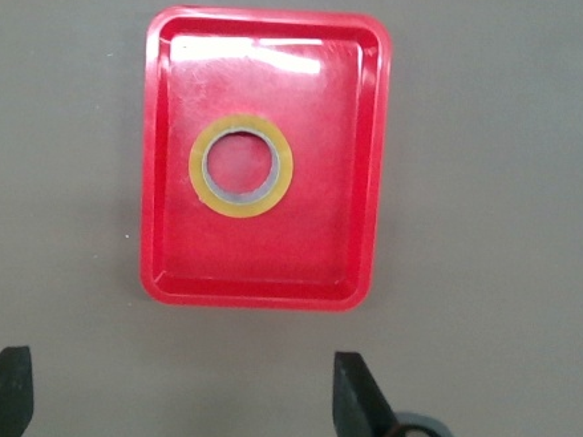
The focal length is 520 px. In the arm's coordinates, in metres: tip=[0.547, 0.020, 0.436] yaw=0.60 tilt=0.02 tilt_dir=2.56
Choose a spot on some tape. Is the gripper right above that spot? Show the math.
Tape: at (231, 203)
Going straight down, the gripper lands at: (210, 193)
Gap right in the image ≈ 0.023 m
Gap up in the image ≈ -0.012 m
Image right, in the arm's axes = (cos(yaw), sin(yaw)) = (cos(0.60), sin(0.60)) = (0.825, 0.565)
Image up, in the arm's axes = (-sin(yaw), cos(yaw)) = (-0.565, 0.825)
Move = gap right × image right + gap up × image up = 0.023 × (0.825, 0.565) + (-0.012) × (-0.565, 0.825) = (0.026, 0.003) m
Goal = tip + move = (0.547, 0.020) + (0.026, 0.003) = (0.573, 0.023) m
Length of the move = √(0.026² + 0.003²) = 0.026 m
Lined up (within 0.02 m)? 0.026 ≥ 0.02, so no
